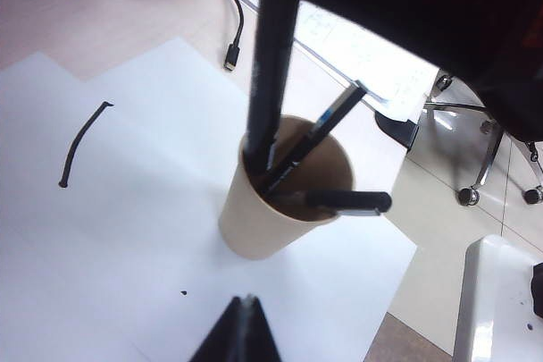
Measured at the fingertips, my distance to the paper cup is 153 mm.
